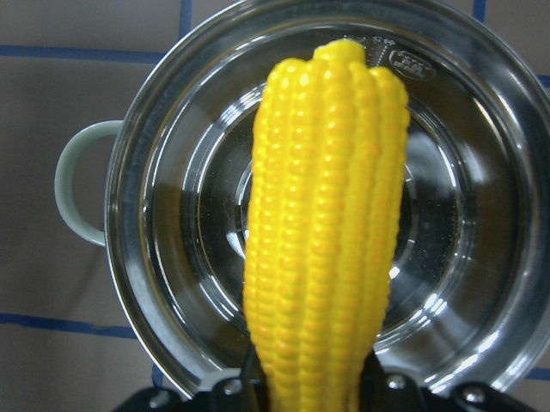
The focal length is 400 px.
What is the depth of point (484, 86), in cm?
21.3
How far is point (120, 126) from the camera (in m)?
0.21
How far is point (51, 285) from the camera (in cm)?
35.0
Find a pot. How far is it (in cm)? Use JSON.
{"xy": [174, 196], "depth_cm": 24.9}
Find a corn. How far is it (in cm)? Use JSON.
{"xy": [331, 122], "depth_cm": 11.9}
